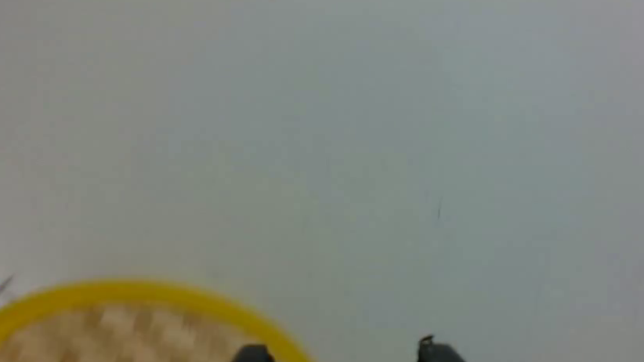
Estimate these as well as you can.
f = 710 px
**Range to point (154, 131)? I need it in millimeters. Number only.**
611

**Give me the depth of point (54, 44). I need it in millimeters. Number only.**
597

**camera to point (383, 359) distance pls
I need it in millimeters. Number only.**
648

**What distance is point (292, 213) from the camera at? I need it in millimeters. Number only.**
622

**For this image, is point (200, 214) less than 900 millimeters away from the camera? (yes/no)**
Yes.

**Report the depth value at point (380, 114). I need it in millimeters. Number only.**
596

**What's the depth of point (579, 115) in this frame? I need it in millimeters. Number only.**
582

